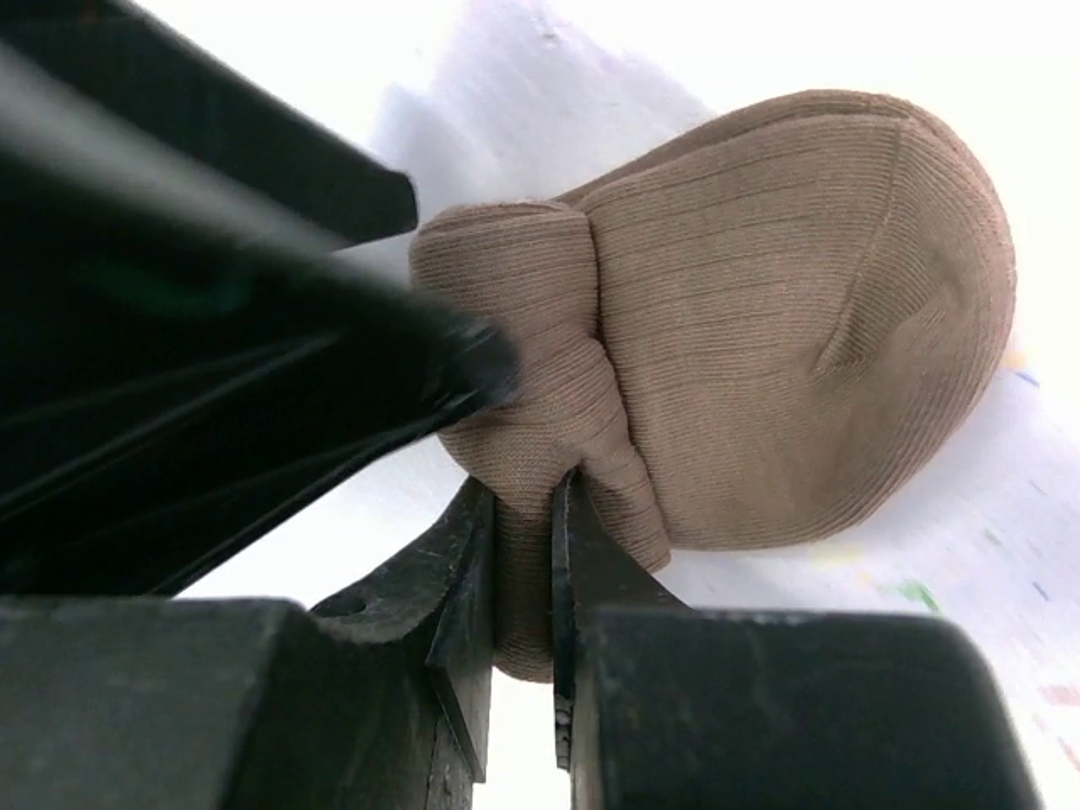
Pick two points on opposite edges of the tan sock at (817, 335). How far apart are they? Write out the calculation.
True size ~ 10.2 cm
Edge pixels: (455, 460), (1015, 267)
Apparent size = sqrt((1015 - 455)**2 + (460 - 267)**2) = 592 px
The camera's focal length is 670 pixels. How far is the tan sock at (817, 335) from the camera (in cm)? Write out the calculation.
Depth = focal length * true size / apparent size = 670 * 10.2 / 592 = 11.5 cm
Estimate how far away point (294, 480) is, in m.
0.10
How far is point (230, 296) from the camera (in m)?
0.08
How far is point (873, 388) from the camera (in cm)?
11.9
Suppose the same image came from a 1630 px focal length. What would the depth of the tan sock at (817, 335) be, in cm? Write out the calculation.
Depth = focal length * true size / apparent size = 1630 * 10.2 / 592 = 28.1 cm
